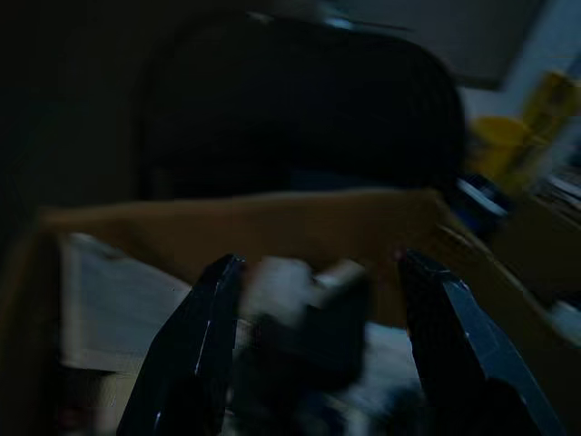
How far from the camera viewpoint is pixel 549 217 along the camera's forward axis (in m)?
0.86

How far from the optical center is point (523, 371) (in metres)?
0.07

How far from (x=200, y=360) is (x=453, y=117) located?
1.639 feet

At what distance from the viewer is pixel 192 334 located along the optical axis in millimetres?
73

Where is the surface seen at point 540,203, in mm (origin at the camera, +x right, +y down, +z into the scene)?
(581, -31, 866)

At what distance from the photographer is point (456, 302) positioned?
0.257 ft

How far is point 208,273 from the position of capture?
3.67 inches

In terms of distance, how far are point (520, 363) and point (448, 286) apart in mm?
21

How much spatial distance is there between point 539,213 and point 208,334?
99.7 centimetres

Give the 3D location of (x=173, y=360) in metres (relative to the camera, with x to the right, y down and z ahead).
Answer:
(-0.022, 0.027, 0.069)

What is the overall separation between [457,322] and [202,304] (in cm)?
5.3

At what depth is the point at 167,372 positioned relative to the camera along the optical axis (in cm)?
6.7

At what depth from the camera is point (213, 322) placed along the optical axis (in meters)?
0.08

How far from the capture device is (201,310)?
3.09 inches

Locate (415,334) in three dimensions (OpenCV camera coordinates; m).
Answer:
(0.031, 0.030, 0.095)

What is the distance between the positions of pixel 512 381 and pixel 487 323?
0.01 metres

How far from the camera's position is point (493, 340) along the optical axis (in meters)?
0.07

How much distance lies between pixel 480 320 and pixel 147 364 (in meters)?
0.07
